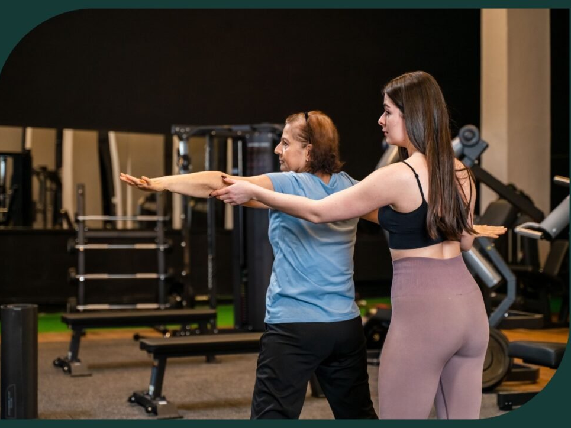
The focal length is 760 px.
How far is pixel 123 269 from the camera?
9078 mm

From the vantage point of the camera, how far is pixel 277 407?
224 cm

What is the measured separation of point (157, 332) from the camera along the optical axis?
727 cm

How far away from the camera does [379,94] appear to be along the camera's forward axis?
28.5ft

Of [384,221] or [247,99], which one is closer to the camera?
[384,221]

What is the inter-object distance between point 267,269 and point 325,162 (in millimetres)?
4118

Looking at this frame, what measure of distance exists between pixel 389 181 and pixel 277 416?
797 millimetres

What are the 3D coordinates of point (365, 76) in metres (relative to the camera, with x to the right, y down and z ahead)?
(1.05, -1.80, 10.00)

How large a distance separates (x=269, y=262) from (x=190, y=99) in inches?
141

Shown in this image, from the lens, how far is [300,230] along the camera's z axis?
2283 millimetres

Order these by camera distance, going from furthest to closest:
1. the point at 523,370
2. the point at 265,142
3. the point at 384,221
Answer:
1. the point at 265,142
2. the point at 523,370
3. the point at 384,221

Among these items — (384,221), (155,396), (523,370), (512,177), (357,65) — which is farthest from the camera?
(357,65)

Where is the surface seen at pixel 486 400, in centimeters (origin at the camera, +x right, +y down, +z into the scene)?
(115, 107, 437)

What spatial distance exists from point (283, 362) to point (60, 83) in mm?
7071

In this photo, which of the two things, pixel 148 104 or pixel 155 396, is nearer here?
pixel 155 396

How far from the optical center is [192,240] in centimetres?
946

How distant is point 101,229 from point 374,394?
5123mm

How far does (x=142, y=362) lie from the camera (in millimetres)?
5808

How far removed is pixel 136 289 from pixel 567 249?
4922 millimetres

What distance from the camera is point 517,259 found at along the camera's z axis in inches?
366

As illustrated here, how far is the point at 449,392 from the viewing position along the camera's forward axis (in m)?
2.02

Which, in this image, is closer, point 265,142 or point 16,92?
point 265,142

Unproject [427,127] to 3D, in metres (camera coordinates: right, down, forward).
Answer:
(0.36, -0.22, 1.94)
